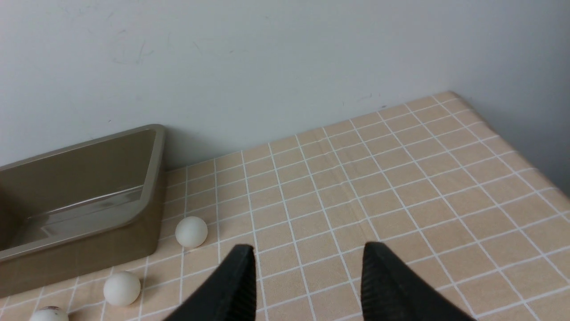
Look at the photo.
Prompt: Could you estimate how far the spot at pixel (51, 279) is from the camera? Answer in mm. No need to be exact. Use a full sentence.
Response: The estimated depth of the spot at pixel (51, 279) from the camera is 527 mm.

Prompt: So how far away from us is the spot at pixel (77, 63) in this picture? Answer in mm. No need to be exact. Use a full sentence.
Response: Judging by eye, the spot at pixel (77, 63) is 578 mm from the camera.

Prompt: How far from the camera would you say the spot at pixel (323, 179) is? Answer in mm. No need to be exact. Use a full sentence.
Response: The distance from the camera to the spot at pixel (323, 179) is 583 mm.

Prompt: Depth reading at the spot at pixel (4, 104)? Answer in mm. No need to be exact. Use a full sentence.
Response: The z-distance from the camera to the spot at pixel (4, 104) is 592 mm.

